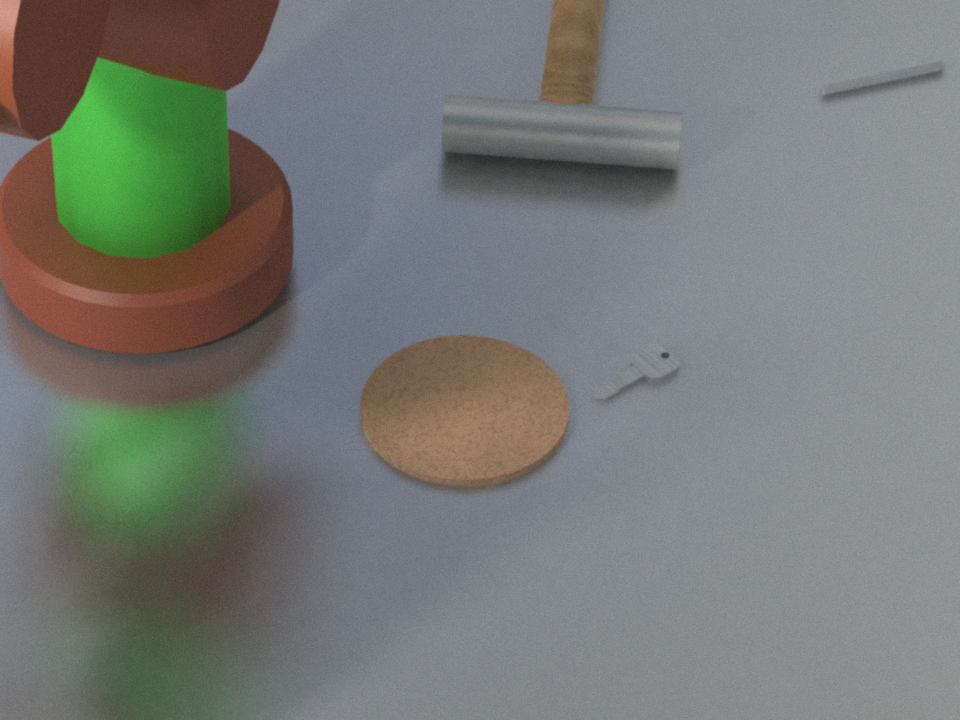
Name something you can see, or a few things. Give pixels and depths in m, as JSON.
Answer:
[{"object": "hammer", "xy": [564, 109], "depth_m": 1.711}]

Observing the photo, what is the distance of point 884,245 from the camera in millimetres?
1685

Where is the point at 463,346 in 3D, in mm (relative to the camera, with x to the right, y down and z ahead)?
(-7, -6, 1624)

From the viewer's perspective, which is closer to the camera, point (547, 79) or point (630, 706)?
point (630, 706)

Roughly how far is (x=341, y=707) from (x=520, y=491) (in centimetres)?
14.3

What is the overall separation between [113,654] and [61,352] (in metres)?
0.18

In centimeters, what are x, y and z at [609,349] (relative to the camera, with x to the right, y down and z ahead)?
(5.7, -0.5, 163.1)

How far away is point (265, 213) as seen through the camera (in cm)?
164.0

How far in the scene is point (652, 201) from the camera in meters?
1.71

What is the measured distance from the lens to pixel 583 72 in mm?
1736

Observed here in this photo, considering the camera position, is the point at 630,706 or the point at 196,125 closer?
the point at 630,706

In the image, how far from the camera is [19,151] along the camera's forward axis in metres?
1.72

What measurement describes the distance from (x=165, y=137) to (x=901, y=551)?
1.172 ft

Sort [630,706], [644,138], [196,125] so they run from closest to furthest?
1. [630,706]
2. [196,125]
3. [644,138]

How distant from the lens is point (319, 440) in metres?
1.58

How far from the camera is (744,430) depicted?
1.59 metres

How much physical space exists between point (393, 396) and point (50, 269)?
16.0cm

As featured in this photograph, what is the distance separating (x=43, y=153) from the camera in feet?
5.47
